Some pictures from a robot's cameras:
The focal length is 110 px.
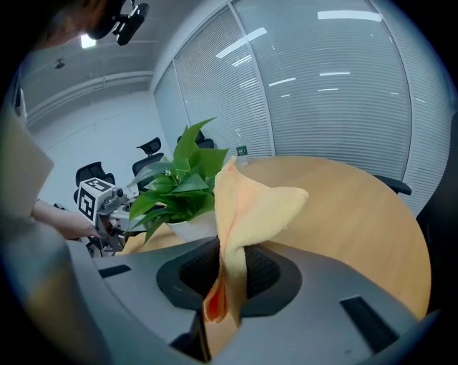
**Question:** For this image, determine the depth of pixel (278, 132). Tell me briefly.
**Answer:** Along the camera's viewing axis, pixel (278, 132) is 76.9 centimetres out.

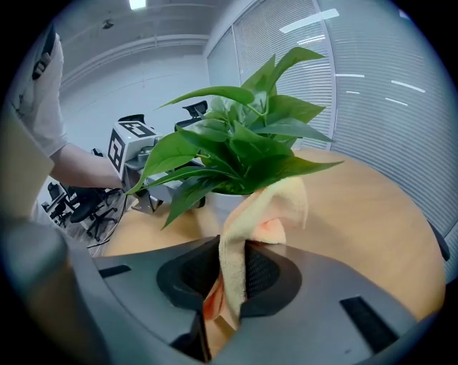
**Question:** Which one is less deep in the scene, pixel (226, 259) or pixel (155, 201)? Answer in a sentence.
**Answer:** Comparing how far pixel (226, 259) and pixel (155, 201) are from the camera, the nearer is pixel (226, 259).

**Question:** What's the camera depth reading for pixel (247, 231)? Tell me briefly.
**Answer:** The photo places pixel (247, 231) at a depth of 8.9 centimetres.

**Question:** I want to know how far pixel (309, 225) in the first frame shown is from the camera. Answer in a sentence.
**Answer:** The distance between the camera and pixel (309, 225) in the first frame shown comes out to 19.1 centimetres.

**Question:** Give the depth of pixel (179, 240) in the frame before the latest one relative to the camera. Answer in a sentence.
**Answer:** Relative to the camera, pixel (179, 240) in the frame before the latest one sits at a depth of 23.6 centimetres.

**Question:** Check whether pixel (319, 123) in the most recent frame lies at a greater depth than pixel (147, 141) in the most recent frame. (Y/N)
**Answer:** Y

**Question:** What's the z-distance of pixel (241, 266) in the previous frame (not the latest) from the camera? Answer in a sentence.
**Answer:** Along the camera's viewing axis, pixel (241, 266) in the previous frame (not the latest) is 8.0 centimetres out.

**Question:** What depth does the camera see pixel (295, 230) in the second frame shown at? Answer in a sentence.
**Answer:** Pixel (295, 230) in the second frame shown lies at roughly 15.5 centimetres from the camera.

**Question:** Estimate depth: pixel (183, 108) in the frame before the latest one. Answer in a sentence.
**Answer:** Pixel (183, 108) in the frame before the latest one lies at roughly 130.3 centimetres from the camera.

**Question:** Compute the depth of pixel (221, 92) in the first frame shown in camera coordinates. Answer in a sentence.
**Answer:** Pixel (221, 92) in the first frame shown is at a depth of 87.7 centimetres.

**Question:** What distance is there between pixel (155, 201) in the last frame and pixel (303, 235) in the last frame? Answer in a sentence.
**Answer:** The vector from pixel (155, 201) in the last frame to pixel (303, 235) in the last frame has a length of 24.9 centimetres.

